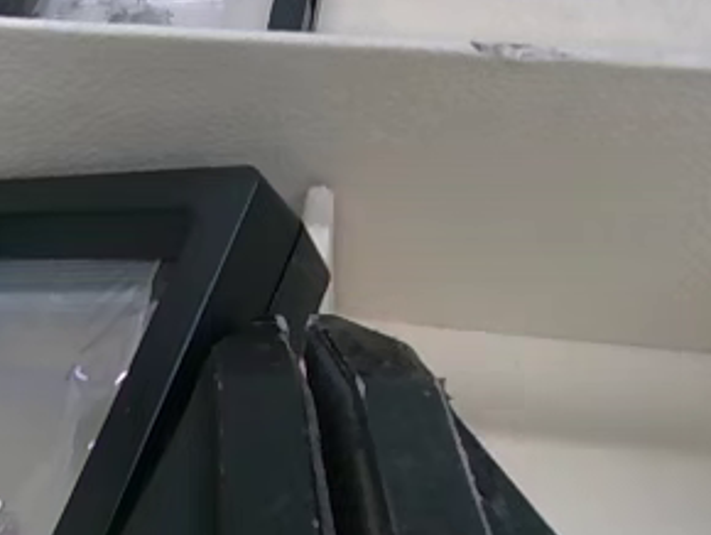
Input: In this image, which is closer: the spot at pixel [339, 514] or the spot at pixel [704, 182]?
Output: spot at pixel [339, 514]
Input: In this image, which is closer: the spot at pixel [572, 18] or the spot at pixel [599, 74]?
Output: spot at pixel [599, 74]
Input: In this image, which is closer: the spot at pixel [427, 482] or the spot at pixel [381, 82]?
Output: spot at pixel [427, 482]
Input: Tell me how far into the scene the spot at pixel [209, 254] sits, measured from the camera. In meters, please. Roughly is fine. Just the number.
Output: 0.11
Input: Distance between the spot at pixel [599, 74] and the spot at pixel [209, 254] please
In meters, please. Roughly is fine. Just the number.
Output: 0.05
